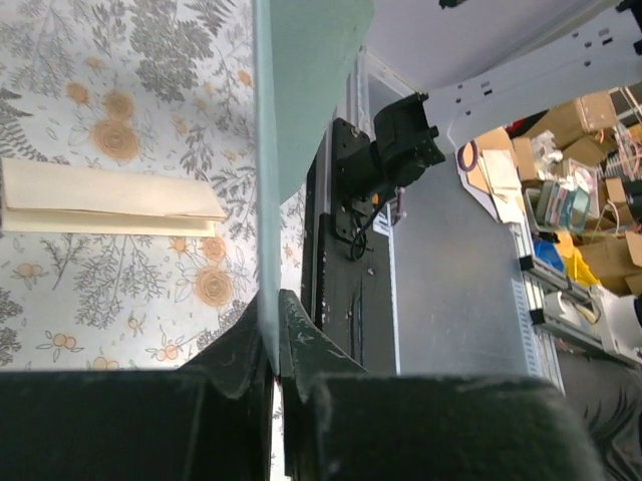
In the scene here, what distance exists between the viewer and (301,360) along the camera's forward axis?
8.4 cm

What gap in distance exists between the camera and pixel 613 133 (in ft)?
10.866

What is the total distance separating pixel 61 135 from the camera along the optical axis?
0.370 meters

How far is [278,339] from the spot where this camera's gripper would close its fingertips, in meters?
0.052

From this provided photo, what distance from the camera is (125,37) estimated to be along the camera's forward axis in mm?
453

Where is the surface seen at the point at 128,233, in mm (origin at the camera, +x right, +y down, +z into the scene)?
(-176, -6, 381)

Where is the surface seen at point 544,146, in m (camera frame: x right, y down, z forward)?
(1.472, -0.622, 2.992)

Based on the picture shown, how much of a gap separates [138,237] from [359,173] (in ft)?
0.995

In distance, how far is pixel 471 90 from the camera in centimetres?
48.1

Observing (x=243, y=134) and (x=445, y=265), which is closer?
(x=243, y=134)

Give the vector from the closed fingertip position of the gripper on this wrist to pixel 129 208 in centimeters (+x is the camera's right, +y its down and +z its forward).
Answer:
(-15.6, -4.9, 22.4)

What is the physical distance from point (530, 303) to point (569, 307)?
15.4 centimetres

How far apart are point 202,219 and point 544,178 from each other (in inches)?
112.43

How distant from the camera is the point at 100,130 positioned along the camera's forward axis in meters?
0.397

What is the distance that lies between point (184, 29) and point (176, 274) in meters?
0.314

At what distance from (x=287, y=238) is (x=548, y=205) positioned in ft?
8.581

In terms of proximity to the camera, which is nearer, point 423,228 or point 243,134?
point 243,134

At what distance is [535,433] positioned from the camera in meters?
0.032

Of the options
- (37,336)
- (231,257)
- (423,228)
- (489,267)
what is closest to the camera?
(37,336)

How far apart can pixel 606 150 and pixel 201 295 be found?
3535mm

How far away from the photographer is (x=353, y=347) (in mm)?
515

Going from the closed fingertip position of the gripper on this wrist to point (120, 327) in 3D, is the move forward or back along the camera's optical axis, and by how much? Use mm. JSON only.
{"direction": "forward", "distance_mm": 200}

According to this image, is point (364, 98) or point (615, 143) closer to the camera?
point (364, 98)

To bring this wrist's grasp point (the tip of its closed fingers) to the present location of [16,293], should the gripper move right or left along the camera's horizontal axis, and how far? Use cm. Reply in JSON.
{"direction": "left", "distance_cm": 21.5}

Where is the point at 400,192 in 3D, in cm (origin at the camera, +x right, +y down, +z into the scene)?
(12.2, -7.4, 68.4)

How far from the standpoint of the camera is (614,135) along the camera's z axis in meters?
3.335

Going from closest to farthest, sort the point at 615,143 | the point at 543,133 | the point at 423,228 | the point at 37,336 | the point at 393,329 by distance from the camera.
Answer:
the point at 37,336
the point at 393,329
the point at 423,228
the point at 543,133
the point at 615,143
